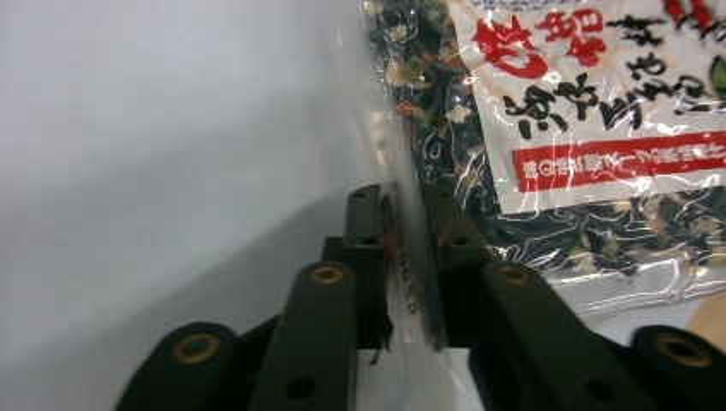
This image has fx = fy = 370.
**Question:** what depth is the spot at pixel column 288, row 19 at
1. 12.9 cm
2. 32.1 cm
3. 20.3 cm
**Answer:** 1. 12.9 cm

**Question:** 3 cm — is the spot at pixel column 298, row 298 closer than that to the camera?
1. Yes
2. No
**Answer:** 2. No

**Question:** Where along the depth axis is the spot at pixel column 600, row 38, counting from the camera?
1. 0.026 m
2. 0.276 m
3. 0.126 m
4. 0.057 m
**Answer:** 3. 0.126 m

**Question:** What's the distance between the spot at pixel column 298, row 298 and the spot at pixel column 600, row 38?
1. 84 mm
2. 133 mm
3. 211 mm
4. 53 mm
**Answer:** 2. 133 mm

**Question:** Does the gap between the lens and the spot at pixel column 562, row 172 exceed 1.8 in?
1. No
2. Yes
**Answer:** 2. Yes

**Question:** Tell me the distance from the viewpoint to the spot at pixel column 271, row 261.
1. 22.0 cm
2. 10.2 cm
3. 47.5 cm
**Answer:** 2. 10.2 cm

